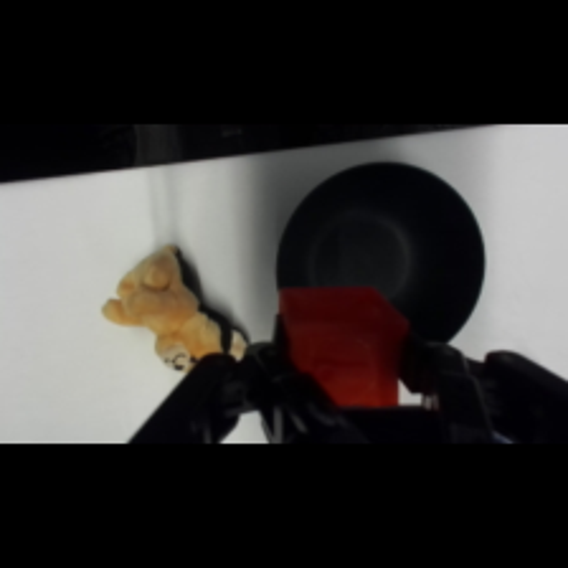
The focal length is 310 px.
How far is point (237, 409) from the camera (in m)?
0.11
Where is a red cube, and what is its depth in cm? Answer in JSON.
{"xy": [343, 346], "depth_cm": 13.1}
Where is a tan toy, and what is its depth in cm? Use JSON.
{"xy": [163, 308], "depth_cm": 26.5}
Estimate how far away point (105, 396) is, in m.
0.35
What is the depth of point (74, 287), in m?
0.33
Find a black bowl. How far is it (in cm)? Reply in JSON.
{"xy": [381, 247], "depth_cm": 31.4}
